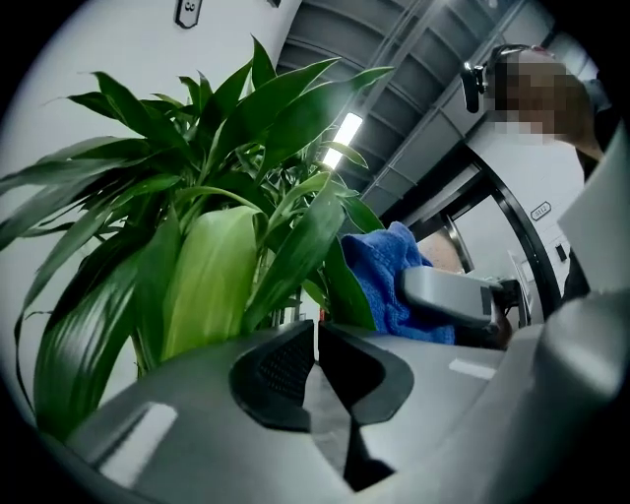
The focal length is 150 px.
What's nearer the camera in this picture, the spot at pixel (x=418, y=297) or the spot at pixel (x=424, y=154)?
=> the spot at pixel (x=418, y=297)
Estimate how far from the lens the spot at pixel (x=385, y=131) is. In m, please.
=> ~1.547 meters
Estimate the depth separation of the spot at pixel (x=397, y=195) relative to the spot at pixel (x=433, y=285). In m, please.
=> ~2.022 meters
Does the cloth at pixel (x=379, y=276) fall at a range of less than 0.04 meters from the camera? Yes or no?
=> no
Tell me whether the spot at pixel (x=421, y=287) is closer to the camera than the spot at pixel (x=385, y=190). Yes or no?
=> yes
